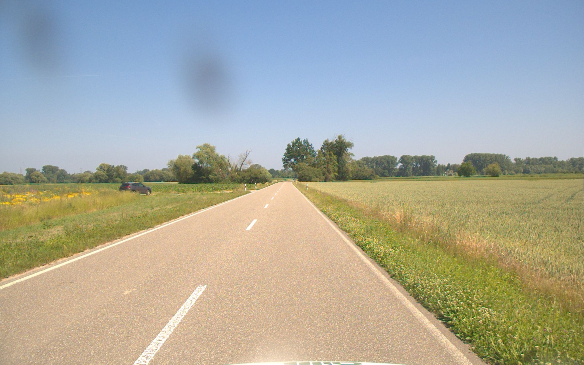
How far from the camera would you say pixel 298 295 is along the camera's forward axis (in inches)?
261

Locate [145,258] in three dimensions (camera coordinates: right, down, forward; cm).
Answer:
(-298, 148, 966)

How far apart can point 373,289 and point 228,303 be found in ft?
6.95

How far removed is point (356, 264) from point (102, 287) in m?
4.43

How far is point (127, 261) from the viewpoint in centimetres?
923

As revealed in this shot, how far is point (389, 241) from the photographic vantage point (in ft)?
33.3

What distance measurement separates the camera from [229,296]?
21.3ft

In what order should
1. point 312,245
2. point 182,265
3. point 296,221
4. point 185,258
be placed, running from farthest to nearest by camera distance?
point 296,221 > point 312,245 > point 185,258 > point 182,265

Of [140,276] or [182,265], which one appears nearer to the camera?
[140,276]

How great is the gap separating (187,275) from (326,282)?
2.28 meters

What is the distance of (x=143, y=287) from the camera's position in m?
6.98

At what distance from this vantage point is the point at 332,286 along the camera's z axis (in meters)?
7.23

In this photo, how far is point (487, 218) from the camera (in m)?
18.6

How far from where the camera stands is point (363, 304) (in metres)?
6.19

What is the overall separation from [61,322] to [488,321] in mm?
4497

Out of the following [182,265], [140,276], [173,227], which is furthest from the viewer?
[173,227]

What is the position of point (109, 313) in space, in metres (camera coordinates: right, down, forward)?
(-2.17, 1.49, 5.71)

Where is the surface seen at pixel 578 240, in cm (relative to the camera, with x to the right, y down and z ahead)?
(751, 156, 1312)

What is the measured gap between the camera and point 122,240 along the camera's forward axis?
41.2 ft

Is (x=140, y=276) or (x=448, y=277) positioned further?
(x=140, y=276)

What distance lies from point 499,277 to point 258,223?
11199 millimetres

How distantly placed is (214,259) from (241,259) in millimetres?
510

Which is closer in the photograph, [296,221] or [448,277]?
[448,277]
